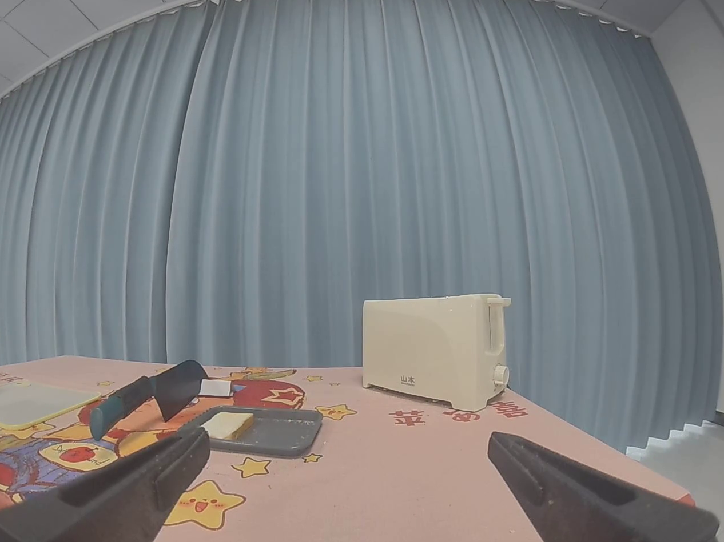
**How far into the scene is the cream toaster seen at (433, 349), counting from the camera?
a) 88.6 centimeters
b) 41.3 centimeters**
b) 41.3 centimeters

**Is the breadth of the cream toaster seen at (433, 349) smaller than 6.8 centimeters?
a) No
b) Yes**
a) No

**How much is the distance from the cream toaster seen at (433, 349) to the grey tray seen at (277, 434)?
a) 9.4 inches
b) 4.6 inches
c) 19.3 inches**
a) 9.4 inches

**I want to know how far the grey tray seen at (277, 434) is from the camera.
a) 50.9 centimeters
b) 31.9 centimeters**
b) 31.9 centimeters

